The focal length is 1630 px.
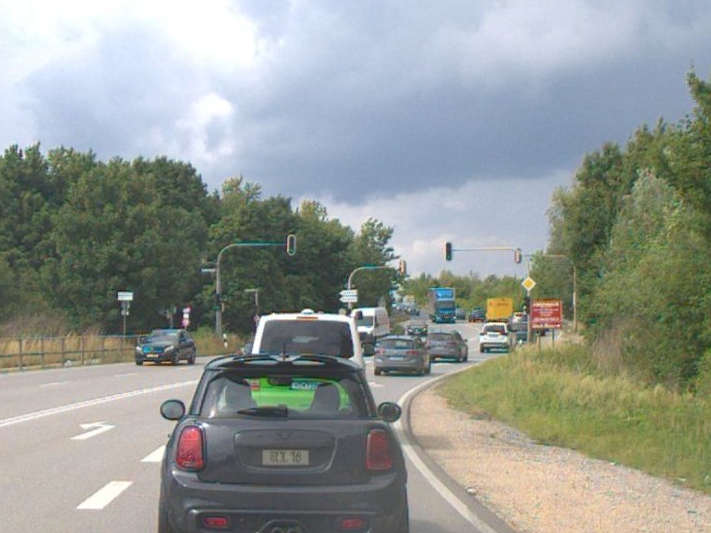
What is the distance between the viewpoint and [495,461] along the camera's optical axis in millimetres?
22827

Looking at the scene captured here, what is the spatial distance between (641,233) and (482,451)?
28.1 metres

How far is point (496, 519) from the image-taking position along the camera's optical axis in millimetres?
14371

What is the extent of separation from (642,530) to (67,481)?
6425 mm

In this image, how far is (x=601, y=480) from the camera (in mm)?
20674

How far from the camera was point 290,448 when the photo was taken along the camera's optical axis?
10.6 meters

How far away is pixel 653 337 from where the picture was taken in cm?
4389

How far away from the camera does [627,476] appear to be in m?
22.0

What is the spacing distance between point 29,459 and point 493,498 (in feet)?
21.3

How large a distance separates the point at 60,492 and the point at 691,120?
19.2m

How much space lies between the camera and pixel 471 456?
2393cm

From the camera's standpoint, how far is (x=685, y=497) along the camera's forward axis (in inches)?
746

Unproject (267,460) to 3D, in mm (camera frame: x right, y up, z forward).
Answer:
(-571, -1205, 10556)

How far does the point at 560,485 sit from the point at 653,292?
25.6 metres

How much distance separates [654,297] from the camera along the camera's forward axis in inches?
1617

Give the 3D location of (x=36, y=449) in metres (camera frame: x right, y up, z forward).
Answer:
(-4.43, -2.43, 22.30)

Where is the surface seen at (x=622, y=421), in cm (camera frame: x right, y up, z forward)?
(476, -266, 2956)
